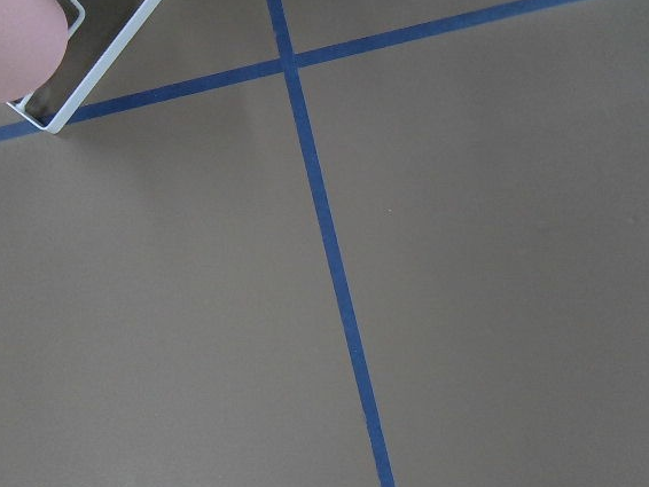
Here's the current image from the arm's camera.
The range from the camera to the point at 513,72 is 14.6 inches.
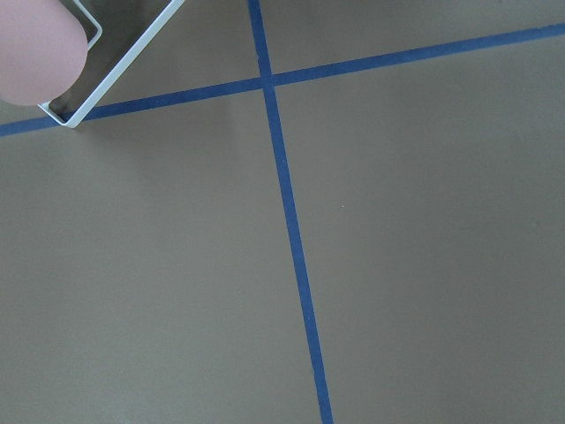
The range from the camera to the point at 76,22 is 11.2 inches.
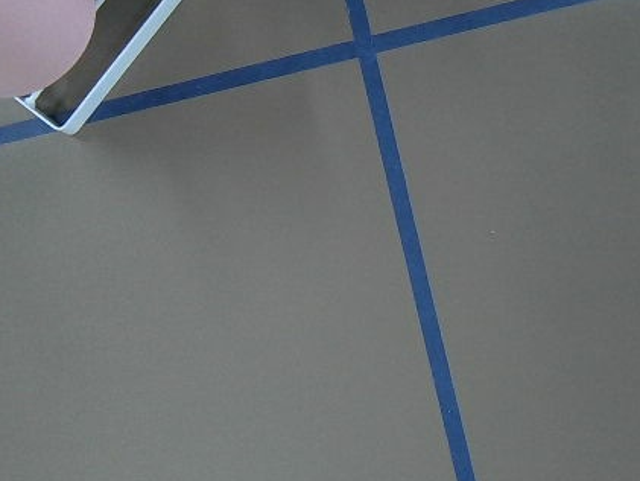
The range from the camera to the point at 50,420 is 15.9 inches.
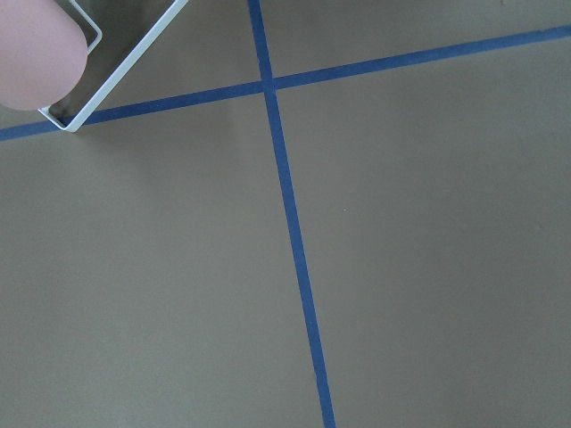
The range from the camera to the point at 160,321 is 14.1 inches.
